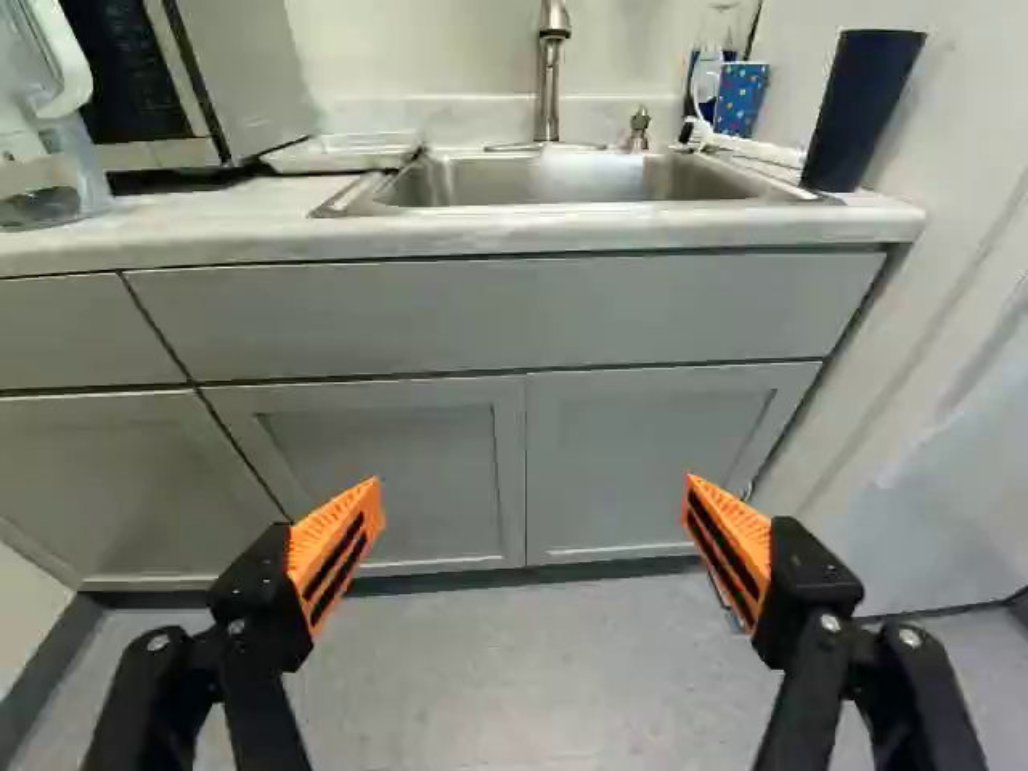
Please state where the dark blue tumbler is relative to the camera as three numbers (x, y, z) in centimeters, using axes x right, y up, z backward.
(38.5, 37.6, -40.9)

Taking the camera as the origin, where is the smaller blue patterned cup? Express it as x, y, z in centimeters along x right, y up, z backward.
(39.8, 59.4, -69.4)

